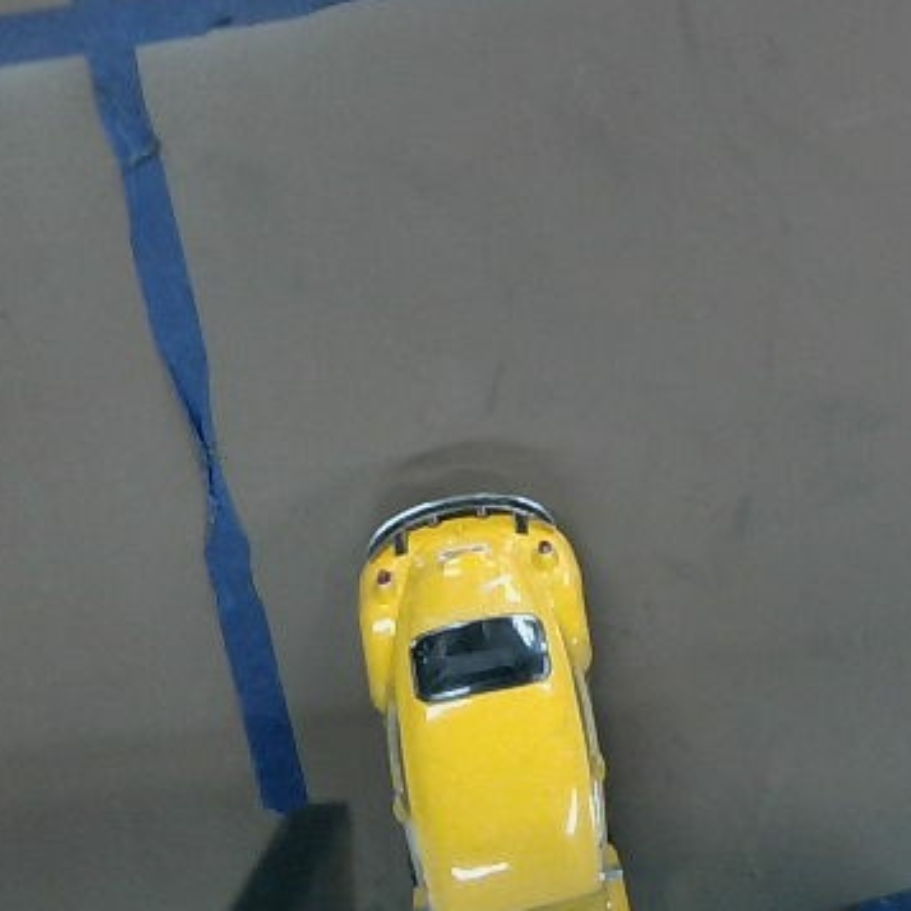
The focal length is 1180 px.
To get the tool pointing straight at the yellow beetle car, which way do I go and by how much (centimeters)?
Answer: 4.2 centimetres to the left and 0.3 centimetres up.
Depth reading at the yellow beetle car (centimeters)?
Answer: 23.8 centimetres.
